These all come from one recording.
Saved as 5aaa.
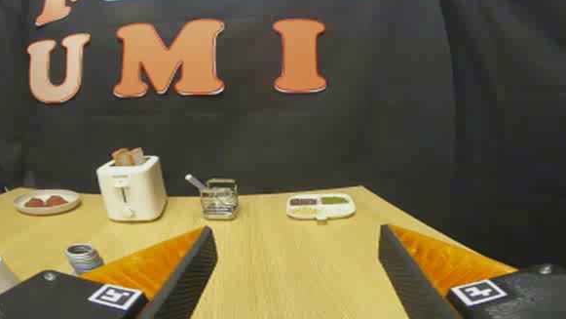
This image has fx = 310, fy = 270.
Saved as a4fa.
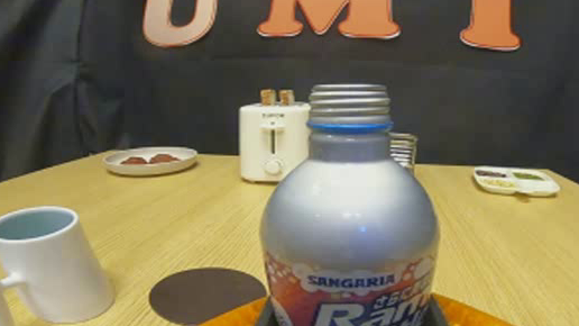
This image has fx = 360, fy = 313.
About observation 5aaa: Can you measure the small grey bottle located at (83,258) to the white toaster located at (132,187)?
It's about 573 millimeters.
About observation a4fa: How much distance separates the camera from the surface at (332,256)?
About 108 millimeters.
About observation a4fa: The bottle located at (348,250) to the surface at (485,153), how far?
Estimated: 894 millimeters.
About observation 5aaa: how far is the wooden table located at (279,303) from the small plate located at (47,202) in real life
Just about 831 millimeters.
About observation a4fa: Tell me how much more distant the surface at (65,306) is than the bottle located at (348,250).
It's 100 millimeters deeper.
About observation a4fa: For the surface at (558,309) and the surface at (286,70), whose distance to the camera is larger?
The surface at (286,70), it's more distant.
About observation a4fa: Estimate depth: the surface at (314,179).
Around 119 millimeters.
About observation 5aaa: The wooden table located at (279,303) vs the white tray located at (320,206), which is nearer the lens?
That's the wooden table.
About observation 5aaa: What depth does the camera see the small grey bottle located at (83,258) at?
About 194 millimeters.
